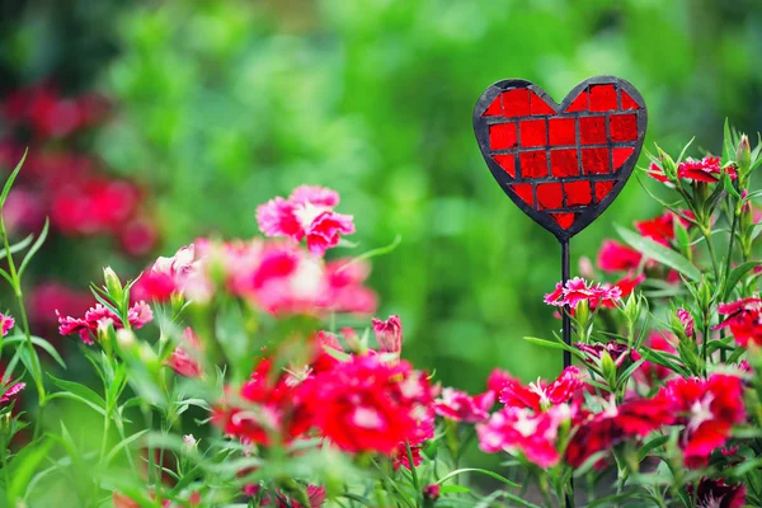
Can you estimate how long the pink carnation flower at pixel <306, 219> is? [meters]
~0.040 m
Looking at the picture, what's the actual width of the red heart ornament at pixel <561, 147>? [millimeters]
~67 mm
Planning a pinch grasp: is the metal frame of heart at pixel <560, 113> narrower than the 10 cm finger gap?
yes
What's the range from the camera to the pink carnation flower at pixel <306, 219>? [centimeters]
~53.5 cm
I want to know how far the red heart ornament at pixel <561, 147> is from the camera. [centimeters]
~54.5 cm
